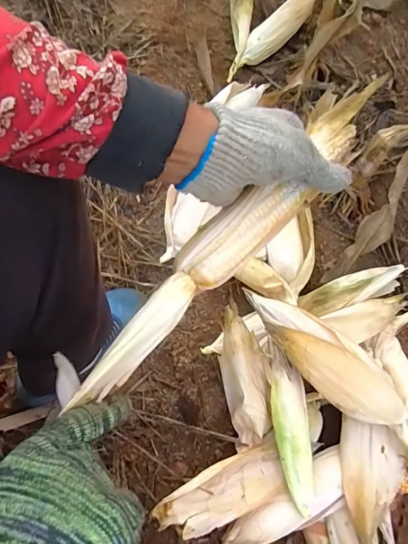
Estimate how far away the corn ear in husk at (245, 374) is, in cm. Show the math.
Endpoints: (231, 301), (256, 445)
Physical size ≈ 21.6 cm
Size in pixels = sqrt((256 - 231)^2 + (445 - 301)^2) = 146 px
Focal length ≈ 390 px
Distance = focal length * physical size / size in pixels = 390 * 21.6 / 146 = 57.7 cm
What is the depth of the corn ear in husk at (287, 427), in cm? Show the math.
Endpoints: (282, 352), (300, 513)
Physical size ≈ 23.7 cm
Size in pixels = sqrt((300 - 282)^2 + (513 - 352)^2) = 162 px
Distance = focal length * physical size / size in pixels = 390 * 23.7 / 162 = 57.1 cm
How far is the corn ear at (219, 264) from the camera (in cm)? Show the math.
Endpoints: (59, 399), (386, 76)
Physical size ≈ 36.8 cm
Size in pixels = sqrt((386 - 59)^2 + (399 - 76)^2) = 460 px
Distance = focal length * physical size / size in pixels = 390 * 36.8 / 460 = 31.2 cm
